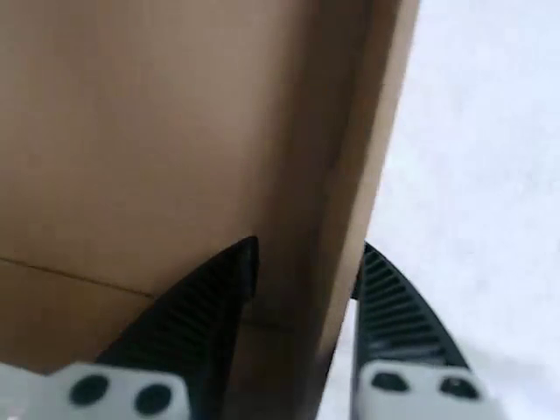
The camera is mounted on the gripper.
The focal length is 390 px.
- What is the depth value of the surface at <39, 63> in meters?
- 0.156 metres.
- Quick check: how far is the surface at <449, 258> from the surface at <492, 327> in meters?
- 0.032 metres.
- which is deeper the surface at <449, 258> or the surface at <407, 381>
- The surface at <449, 258>.
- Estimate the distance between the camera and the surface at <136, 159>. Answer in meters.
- 0.161 metres.
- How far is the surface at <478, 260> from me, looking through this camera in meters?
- 0.162 metres.
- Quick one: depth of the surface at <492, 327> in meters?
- 0.160 metres.
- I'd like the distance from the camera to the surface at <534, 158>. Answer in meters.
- 0.160 metres.
